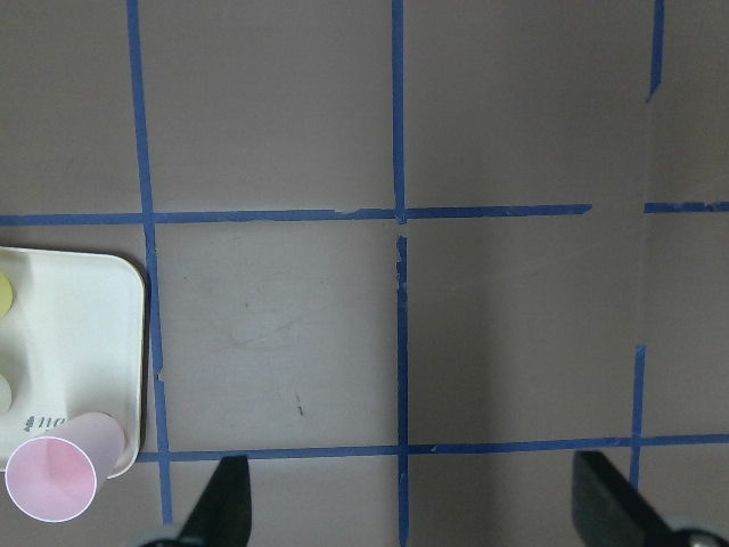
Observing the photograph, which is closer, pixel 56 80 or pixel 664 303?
pixel 56 80

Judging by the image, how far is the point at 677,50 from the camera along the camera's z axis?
0.494 m

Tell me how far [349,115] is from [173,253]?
0.694 feet

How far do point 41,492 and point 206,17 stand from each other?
0.441 metres

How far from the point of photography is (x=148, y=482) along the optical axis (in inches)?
21.00

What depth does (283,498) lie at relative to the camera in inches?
21.27

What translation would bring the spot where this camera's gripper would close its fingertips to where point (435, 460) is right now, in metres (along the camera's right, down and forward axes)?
(0.057, 0.132, 0.379)

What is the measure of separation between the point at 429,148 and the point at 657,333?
0.294 meters

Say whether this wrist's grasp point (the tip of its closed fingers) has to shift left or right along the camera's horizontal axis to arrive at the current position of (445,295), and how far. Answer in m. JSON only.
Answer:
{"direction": "right", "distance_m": 0.064}

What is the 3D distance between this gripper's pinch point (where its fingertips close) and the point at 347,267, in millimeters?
359

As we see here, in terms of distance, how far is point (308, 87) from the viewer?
0.488 m

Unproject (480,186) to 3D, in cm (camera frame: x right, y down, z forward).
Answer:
(10.7, -8.5, 50.5)

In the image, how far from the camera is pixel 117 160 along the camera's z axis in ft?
1.615

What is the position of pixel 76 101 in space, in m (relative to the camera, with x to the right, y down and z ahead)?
(-0.267, -0.160, 0.484)

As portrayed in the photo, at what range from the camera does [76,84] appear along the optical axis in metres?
0.482

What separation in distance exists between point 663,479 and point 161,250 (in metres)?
0.560

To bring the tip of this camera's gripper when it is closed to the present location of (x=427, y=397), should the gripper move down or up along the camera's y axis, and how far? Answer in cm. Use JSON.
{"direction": "down", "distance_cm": 6.4}

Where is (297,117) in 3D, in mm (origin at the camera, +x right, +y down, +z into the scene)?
(-65, -147, 492)

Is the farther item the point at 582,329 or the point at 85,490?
the point at 582,329

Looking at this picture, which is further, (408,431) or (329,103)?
(408,431)

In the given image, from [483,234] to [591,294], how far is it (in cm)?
12.5

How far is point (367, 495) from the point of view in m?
0.542

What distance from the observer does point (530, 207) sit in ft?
1.669

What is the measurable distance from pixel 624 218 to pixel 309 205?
306 millimetres

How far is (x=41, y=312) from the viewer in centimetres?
50.6
